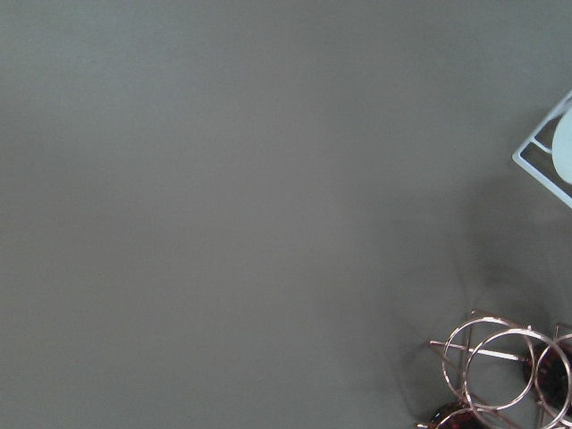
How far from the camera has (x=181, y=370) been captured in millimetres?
466

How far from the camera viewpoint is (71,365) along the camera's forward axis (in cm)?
46.3

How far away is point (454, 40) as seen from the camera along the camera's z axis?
502 mm

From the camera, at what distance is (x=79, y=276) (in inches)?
18.58

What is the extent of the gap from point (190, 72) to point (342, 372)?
38.9 cm

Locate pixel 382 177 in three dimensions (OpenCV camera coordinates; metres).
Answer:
(0.112, -0.046, 0.486)

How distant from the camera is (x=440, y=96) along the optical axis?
0.496 m

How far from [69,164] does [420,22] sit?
45.0cm

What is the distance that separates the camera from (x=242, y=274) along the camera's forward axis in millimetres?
475

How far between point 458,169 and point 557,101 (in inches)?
5.64

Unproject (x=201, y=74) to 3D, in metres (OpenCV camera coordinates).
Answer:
(-0.101, -0.169, 0.494)

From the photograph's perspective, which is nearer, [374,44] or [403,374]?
[403,374]

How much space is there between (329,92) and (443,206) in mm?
190

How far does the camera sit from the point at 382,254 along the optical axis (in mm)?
479

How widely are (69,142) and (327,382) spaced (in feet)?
1.329

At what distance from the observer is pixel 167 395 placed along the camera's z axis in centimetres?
46.3

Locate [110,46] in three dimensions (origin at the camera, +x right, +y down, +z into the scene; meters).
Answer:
(-0.210, -0.204, 0.495)

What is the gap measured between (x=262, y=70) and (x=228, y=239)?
20.5cm

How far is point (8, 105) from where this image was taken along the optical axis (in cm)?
48.7

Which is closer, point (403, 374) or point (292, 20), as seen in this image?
point (403, 374)
